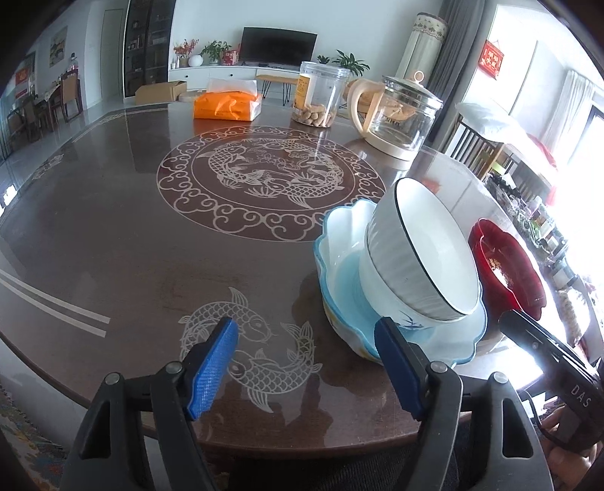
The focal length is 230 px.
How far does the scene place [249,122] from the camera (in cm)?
43.1

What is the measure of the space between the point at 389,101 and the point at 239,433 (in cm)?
58.0

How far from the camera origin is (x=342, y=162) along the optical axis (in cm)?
38.1

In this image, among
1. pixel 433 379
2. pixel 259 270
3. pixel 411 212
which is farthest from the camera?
pixel 259 270

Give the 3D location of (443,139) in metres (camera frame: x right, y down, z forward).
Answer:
(1.470, -1.284, 1.917)

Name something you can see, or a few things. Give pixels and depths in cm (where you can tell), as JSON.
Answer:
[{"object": "orange tissue pack", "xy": [227, 106], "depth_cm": 40.0}, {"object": "light blue scalloped plate", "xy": [340, 272]}, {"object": "glass kettle", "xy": [400, 113]}, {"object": "dark brown round table", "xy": [113, 234], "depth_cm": 19.4}]

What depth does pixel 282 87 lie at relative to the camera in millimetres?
2120

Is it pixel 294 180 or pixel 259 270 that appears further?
pixel 294 180

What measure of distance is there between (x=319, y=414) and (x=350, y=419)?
0.025 m

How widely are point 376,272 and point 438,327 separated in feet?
0.370

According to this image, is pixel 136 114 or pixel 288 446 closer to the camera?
pixel 288 446

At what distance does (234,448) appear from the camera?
116 millimetres

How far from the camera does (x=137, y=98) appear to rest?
1.716m

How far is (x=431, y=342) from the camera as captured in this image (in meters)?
0.181

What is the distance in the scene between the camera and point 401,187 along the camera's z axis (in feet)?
0.498

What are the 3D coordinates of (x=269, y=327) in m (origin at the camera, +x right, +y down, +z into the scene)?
(-0.029, 0.054, 0.179)

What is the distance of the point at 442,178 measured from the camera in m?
0.478

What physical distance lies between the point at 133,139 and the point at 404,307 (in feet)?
1.749
